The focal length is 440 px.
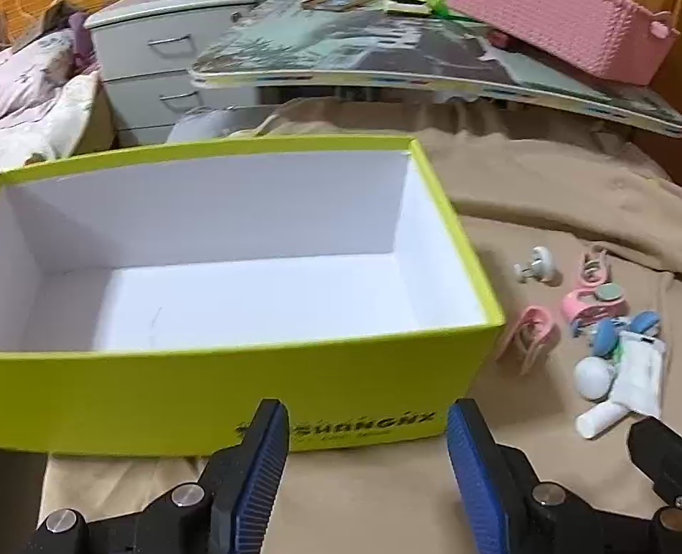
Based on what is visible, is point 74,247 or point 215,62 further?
point 215,62

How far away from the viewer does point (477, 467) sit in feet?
0.28

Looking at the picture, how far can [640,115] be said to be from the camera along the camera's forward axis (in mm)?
382

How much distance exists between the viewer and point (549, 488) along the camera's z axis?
0.07 metres

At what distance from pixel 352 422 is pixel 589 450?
142 millimetres

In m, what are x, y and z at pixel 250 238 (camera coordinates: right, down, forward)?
(-0.061, -0.026, 0.291)

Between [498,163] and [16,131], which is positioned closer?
[498,163]

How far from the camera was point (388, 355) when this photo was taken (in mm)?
155

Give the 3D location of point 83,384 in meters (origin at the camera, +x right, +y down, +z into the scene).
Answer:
(-0.101, 0.040, 0.147)

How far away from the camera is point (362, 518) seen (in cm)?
18.9

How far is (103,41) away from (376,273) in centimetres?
90.7

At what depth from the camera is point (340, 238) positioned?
0.30 metres

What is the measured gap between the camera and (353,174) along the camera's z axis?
26.4cm

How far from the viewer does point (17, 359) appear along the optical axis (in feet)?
0.43

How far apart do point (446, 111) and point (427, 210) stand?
1.001 ft

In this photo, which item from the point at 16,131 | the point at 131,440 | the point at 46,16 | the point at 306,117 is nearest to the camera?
the point at 131,440

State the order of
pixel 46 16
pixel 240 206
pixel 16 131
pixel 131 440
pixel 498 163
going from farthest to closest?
pixel 46 16
pixel 16 131
pixel 498 163
pixel 240 206
pixel 131 440

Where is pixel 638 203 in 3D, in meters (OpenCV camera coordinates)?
(0.296, -0.077, 0.364)

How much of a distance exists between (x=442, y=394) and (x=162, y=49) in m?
0.94

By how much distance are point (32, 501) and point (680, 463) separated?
91.7cm

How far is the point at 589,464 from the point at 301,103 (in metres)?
0.45

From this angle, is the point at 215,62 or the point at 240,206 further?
the point at 215,62

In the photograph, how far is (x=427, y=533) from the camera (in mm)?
183
